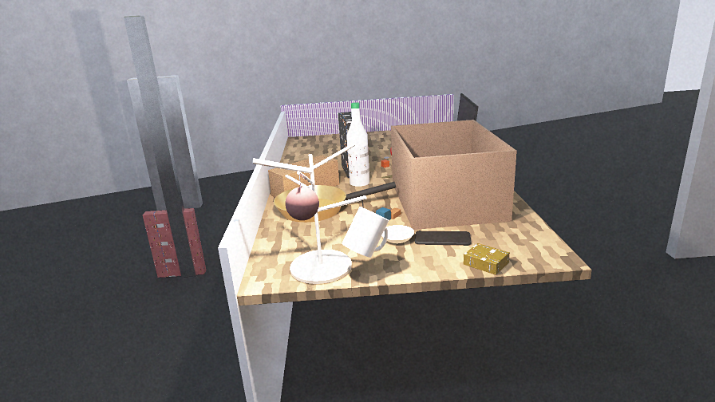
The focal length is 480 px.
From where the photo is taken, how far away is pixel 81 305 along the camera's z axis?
7.614 feet

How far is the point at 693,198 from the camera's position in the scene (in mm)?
2289

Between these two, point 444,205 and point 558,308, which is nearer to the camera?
point 444,205

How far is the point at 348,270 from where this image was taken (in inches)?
47.95

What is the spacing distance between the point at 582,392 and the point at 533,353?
8.86 inches

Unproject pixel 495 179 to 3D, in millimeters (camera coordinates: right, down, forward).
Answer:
(397, -61, 1396)

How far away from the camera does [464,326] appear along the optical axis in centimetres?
201.4

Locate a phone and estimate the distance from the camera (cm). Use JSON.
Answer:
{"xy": [443, 238], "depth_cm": 135.7}

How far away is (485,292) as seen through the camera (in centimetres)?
223.7

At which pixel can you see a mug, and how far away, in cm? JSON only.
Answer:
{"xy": [366, 233], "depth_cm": 113.2}

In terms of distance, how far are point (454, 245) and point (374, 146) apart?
3.418 ft

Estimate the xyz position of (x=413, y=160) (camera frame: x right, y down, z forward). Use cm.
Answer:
(15.7, -11.3, 135.4)

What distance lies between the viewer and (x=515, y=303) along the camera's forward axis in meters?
2.14

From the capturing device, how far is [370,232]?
44.63 inches

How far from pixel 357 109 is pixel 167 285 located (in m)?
1.43

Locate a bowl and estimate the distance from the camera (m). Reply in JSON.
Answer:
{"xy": [399, 234], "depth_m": 1.403}

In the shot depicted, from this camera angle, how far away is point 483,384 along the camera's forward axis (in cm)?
170.7

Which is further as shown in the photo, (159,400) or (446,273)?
(159,400)

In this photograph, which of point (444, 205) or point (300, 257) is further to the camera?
point (444, 205)

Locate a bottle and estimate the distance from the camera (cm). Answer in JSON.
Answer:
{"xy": [359, 151], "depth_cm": 174.9}

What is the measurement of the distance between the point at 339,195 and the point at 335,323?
0.70 m
